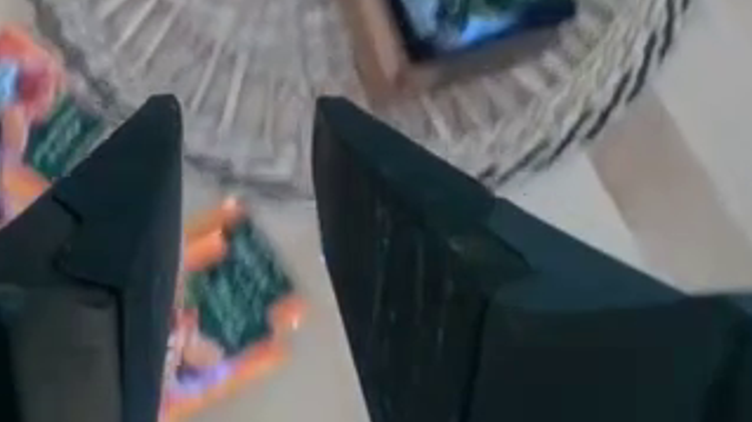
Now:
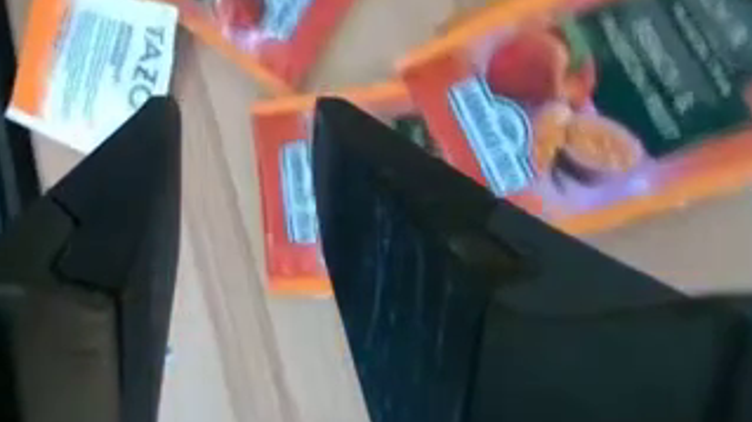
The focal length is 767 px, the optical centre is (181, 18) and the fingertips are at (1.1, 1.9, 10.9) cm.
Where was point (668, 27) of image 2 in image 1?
[232, 282]
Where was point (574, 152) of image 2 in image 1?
[189, 359]
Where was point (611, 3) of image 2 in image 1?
[205, 269]
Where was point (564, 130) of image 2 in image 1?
[182, 347]
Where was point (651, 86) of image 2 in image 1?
[225, 317]
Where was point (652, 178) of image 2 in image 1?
[225, 371]
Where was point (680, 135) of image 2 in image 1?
[238, 344]
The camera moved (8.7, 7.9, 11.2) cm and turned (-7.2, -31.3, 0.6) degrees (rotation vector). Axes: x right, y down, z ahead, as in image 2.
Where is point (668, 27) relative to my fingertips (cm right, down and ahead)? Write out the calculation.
Match in image 1: (232, 282)
Lens distortion: small
With the camera's turn undone = (232, 282) rotated by (7.2, 31.3, -0.6) degrees = (711, 217)
Disparity in y = 217 - 27 = 190 px
Pixels from centre = 217 - 18 = 199 px
Depth = (focal length * move down - pixels from centre * move ahead) / disparity = (767 * 7.9 - 199 * 11.2) / 190 = (6059.3 - 2228.8) / 190 = 3830.5 / 190 = 20.2 cm
Right of the camera ≈ 13.0 cm
Down from the camera ≈ 0.2 cm
Offset = (right, down, depth) - fingertips = (13.0, 0.2, 20.2) - (1.1, 1.9, 10.9) = (11.9, -1.7, 9.3) cm
Would closing now pinch that exact spot? no
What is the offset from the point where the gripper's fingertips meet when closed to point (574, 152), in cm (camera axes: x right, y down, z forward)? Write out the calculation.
Match in image 1: (189, 359)
Lens distortion: small
With the camera's turn undone = (189, 359) rotated by (7.2, 31.3, -0.6) degrees = (650, 292)
Disparity in y = 292 - 152 = 140 px
Pixels from centre = 292 - 18 = 274 px
Depth = (focal length * move down - pixels from centre * move ahead) / disparity = (767 * 7.9 - 274 * 11.2) / 140 = (6059.3 - 3068.8) / 140 = 2990.5 / 140 = 21.4 cm
Right of the camera = (x - centre x) * depth / focal length = (574 - 181) * 21.4 / 767 = 11.0 cm
Down from the camera = (y - centre y) * depth / focal length = (152 - 18) * 21.4 / 767 = 3.7 cm
Offset = (right, down, depth) - fingertips = (11.0, 3.7, 21.4) - (1.1, 1.9, 10.9) = (9.9, 1.8, 10.5) cm
Would closing now pinch that exact spot? no
